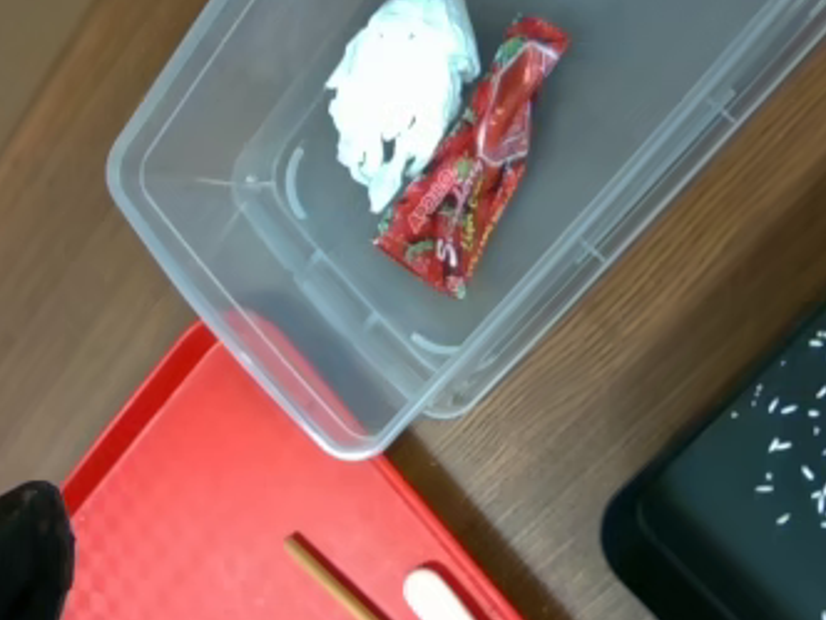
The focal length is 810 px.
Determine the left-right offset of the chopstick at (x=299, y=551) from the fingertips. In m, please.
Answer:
About 0.085 m to the left, I think.
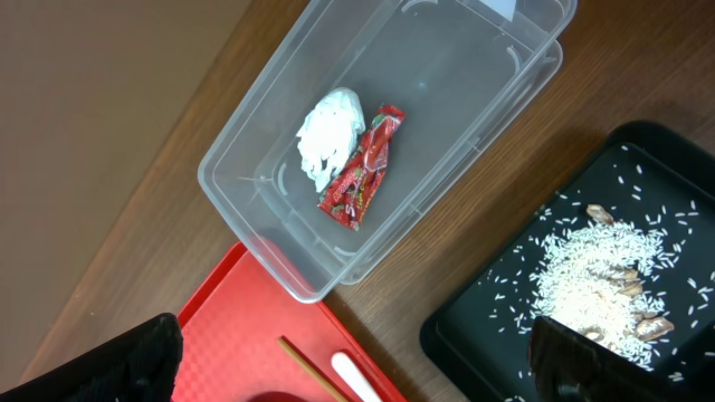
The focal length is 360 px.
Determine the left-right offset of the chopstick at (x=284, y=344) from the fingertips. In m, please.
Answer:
About 0.085 m to the left, I think.
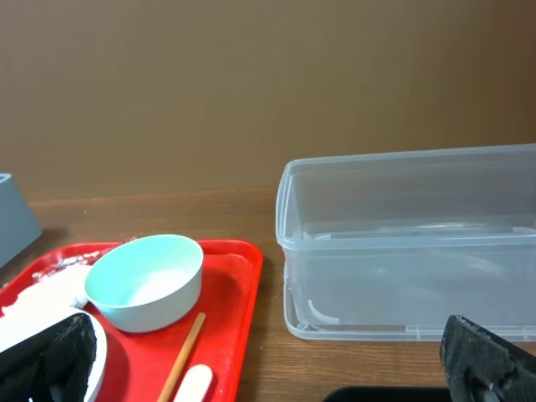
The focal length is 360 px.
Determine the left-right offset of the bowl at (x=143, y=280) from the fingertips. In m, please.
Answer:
About 0.141 m to the left, I think.
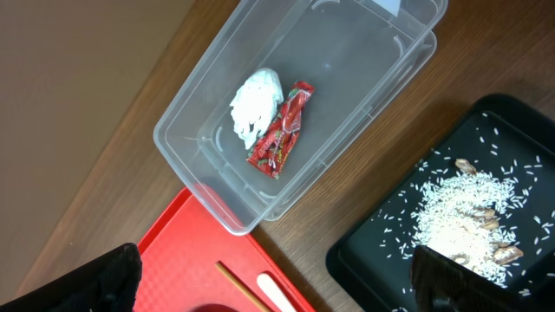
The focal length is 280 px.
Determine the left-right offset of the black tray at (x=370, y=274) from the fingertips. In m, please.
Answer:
About 0.120 m to the right, I think.
